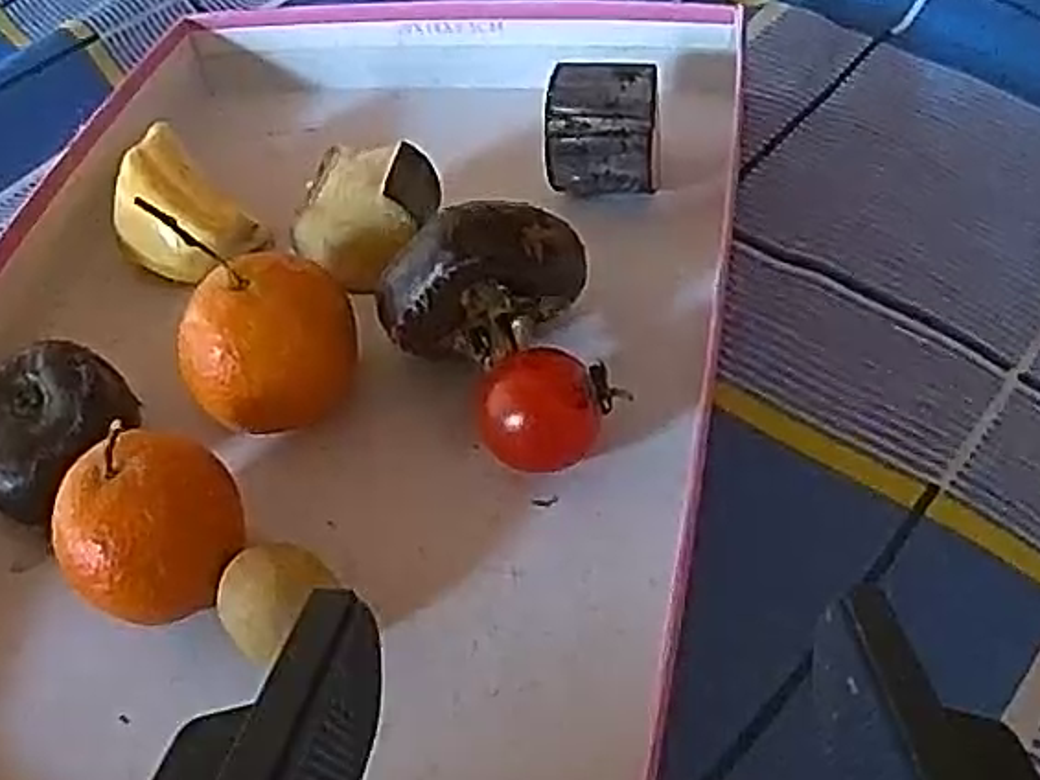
- Measure the width of the red cherry tomato seen at [542, 403] from the image. Use inches. Digits only.
= 1.0
- Camera distance of the red cherry tomato seen at [542, 403] (inches)? Digits only.
= 9.0
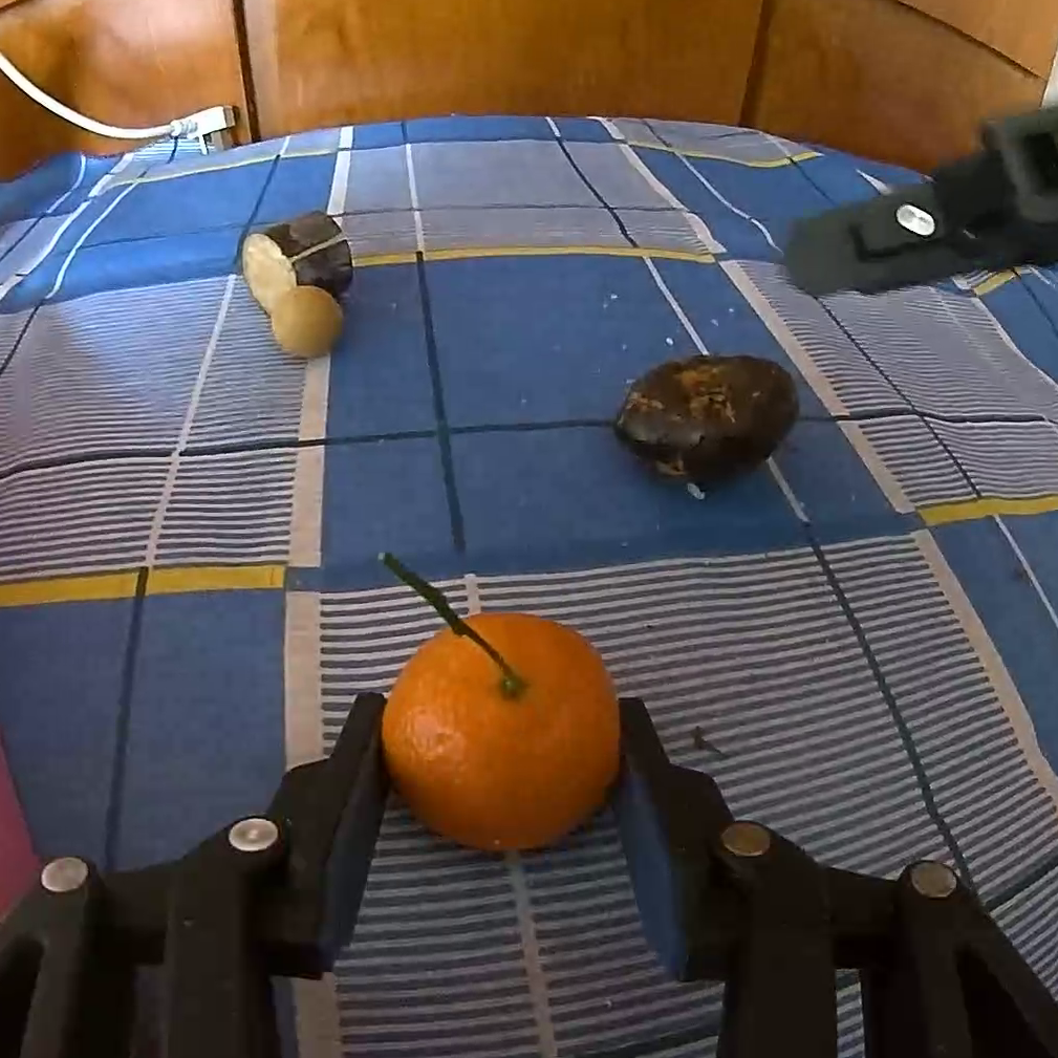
- Measure the width of the orange seen at [492, 768] from the image. Use inches. Digits only.
= 1.5
- Camera distance of the orange seen at [492, 768] (inches)? Digits only.
= 3.7
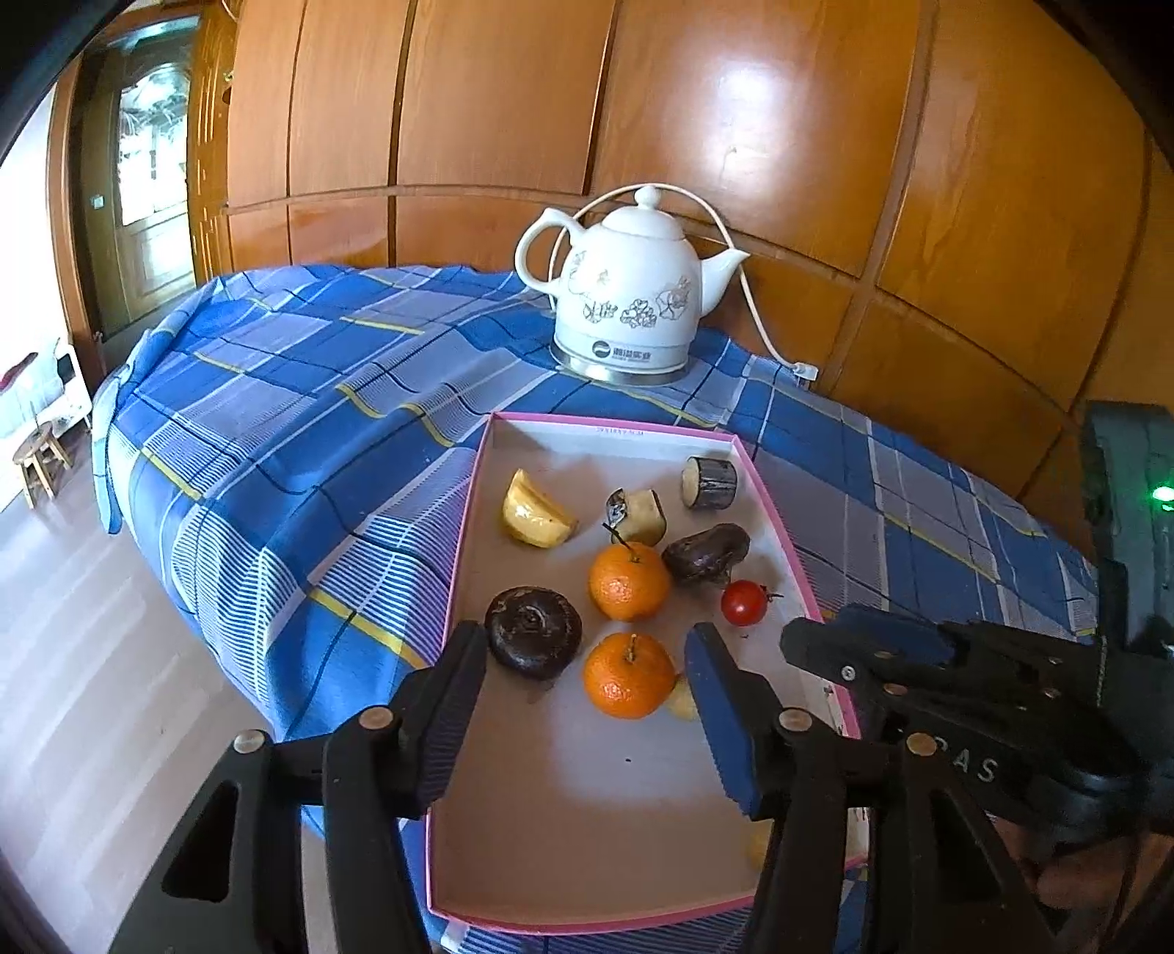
- Measure the width of the dark round fruit seen at [536, 627] from the image. Use inches. Digits only.
= 1.8
- Camera distance of the white floral electric kettle seen at [633, 289] (inches)? Digits only.
= 14.7
